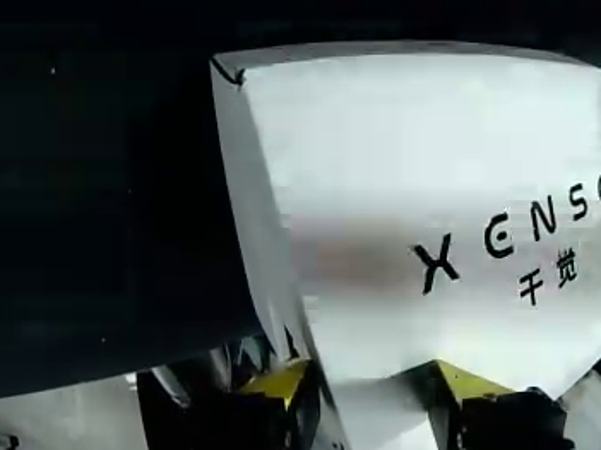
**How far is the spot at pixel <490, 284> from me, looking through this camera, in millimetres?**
About 114 mm.

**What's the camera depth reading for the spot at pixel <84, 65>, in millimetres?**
Approximately 105 mm.

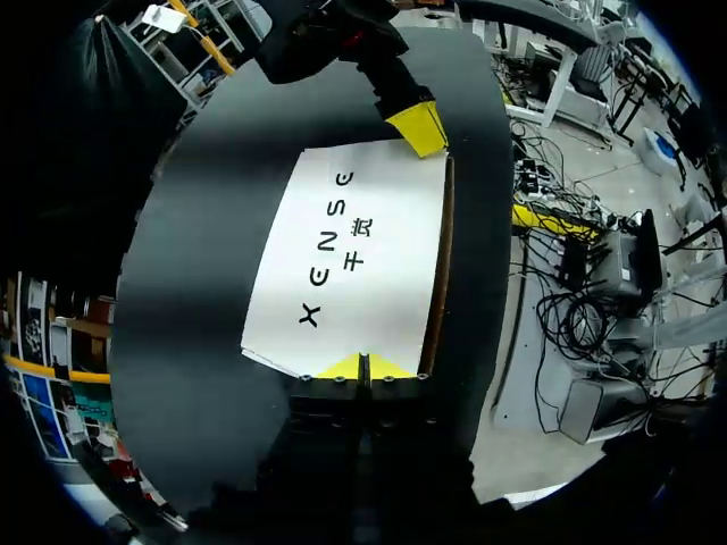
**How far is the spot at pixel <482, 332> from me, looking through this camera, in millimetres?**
About 173 mm.

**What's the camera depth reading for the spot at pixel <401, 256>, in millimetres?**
Approximately 134 mm.

